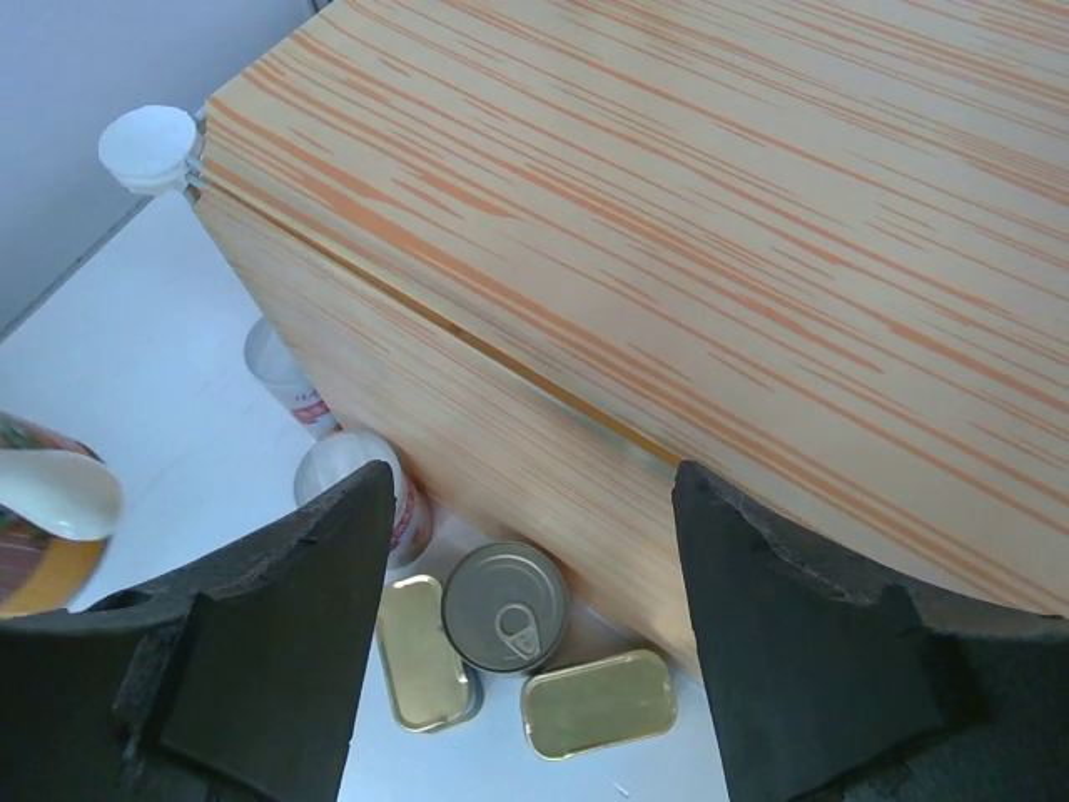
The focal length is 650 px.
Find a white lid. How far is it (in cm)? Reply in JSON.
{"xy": [146, 146], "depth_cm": 24.1}
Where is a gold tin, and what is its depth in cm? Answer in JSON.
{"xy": [618, 700], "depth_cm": 40.5}
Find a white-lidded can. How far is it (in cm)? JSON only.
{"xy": [343, 451], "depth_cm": 40.4}
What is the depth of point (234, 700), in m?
0.070
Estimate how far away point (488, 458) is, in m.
0.307
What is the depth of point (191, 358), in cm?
57.8
